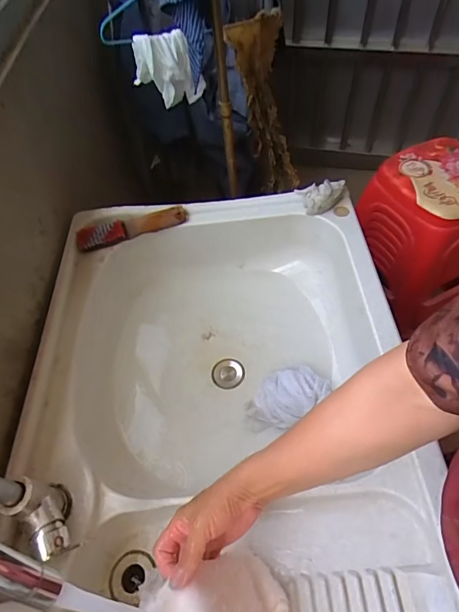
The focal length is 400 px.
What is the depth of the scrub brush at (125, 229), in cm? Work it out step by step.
Edges: (76, 240), (187, 211)
Physical size across the view ≈ 23.0 cm
Size in pixels = sqrt((187 - 76)^2 + (240 - 211)^2) = 115 px
Depth = focal length * physical size / size in pixels = 400 * 23.0 / 115 = 80.0 cm
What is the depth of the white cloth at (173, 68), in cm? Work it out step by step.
Edges: (168, 31), (168, 109)
Physical size across the view ≈ 15.5 cm
Size in pixels = 109 - 31 = 78 px
Depth = focal length * physical size / size in pixels = 400 * 15.5 / 78 = 79.5 cm
